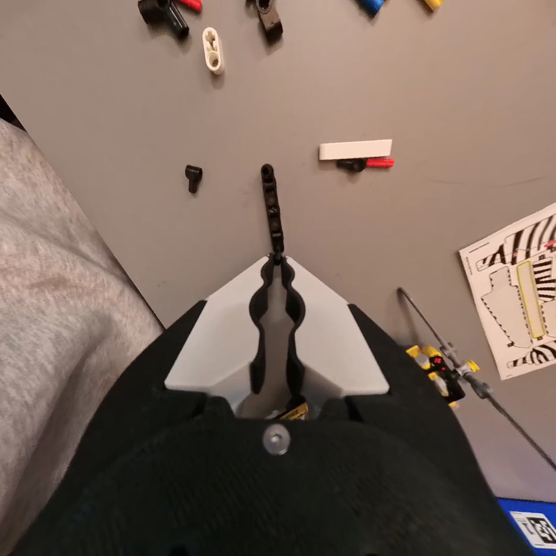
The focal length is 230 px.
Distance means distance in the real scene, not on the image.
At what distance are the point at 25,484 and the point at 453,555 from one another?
213 millimetres

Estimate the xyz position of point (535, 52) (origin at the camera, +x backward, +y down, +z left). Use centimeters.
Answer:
(-11.3, -10.9, -12.5)

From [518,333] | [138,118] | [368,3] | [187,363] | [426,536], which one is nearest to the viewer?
[426,536]

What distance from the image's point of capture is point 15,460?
11.3 cm

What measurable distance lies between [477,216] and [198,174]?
0.578 feet

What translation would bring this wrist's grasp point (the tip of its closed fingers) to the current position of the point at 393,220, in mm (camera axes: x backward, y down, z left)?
(0, -23, -76)

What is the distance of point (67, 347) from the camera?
0.149 metres

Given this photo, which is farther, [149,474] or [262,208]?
[262,208]

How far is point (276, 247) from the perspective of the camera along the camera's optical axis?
0.161 metres

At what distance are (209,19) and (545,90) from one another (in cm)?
17.2

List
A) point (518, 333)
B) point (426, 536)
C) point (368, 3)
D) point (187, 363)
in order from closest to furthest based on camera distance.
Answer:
1. point (426, 536)
2. point (187, 363)
3. point (368, 3)
4. point (518, 333)

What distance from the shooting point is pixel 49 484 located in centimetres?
15.0

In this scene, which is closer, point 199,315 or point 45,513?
point 45,513

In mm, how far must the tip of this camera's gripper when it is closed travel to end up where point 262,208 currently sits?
33

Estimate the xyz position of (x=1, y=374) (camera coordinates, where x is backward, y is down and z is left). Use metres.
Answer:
(-0.118, 0.049, 0.140)

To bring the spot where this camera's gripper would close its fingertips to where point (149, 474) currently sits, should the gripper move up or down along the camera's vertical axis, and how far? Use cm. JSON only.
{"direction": "down", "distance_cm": 5.2}

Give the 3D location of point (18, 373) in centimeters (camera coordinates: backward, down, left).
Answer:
(-12.4, 5.0, 13.7)

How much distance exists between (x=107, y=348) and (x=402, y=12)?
27.5 centimetres

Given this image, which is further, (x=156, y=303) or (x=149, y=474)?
(x=156, y=303)

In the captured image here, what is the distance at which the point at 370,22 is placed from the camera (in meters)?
0.112

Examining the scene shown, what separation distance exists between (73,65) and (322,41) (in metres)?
0.131

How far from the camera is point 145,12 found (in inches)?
4.28

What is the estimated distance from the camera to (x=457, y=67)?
0.384 ft

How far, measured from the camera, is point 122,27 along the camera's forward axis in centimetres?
11.7

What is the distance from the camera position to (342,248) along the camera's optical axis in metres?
0.163

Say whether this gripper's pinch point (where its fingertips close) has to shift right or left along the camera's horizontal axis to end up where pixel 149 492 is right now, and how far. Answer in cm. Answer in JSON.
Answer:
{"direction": "left", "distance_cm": 2.3}

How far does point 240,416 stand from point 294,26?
1.012 feet
